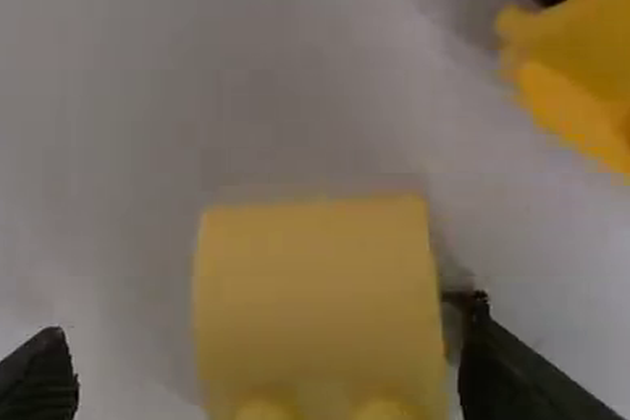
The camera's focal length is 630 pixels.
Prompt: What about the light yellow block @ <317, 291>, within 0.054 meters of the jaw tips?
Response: yes

